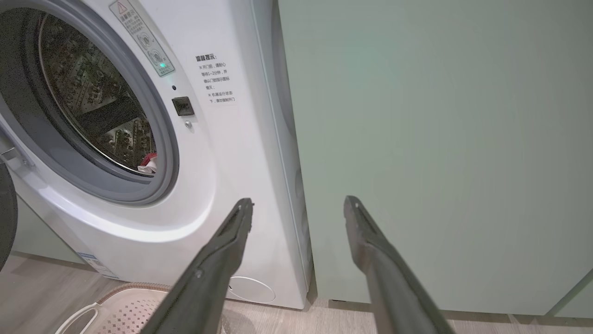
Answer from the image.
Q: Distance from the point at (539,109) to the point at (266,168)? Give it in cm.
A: ~27.9 centimeters
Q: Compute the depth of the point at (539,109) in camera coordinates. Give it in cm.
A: ~19.4 centimeters
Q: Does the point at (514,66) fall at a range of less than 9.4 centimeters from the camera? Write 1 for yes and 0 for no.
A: 0
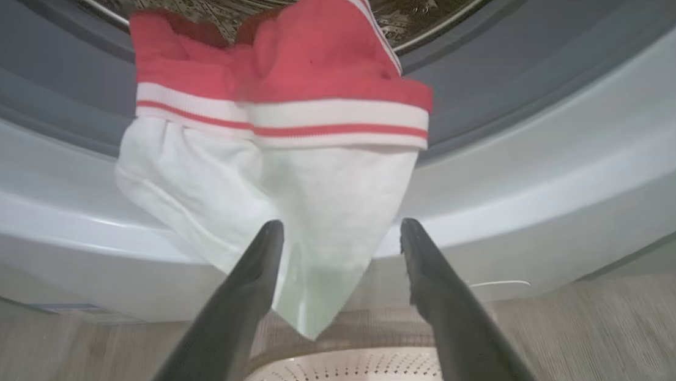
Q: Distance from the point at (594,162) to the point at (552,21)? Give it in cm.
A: ~9.2 centimeters
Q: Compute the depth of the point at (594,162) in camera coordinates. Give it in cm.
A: ~16.4 centimeters
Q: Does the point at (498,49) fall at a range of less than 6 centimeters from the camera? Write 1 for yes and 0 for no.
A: 0
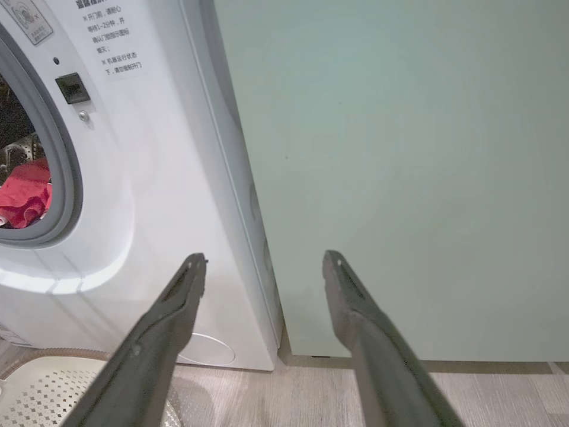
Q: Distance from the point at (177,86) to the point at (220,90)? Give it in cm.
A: ~3.1 centimeters
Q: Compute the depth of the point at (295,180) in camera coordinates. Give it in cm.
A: ~24.5 centimeters
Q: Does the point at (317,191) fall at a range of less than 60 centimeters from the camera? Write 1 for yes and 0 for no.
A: 1
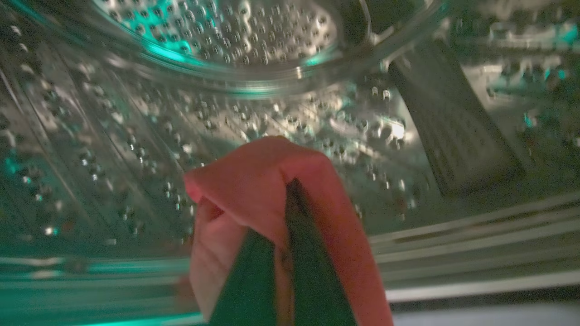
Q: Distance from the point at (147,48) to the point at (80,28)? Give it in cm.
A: ~6.5 centimeters
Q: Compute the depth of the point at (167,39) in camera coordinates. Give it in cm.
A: ~26.0 centimeters
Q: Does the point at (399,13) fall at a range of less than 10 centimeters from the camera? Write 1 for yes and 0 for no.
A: 0
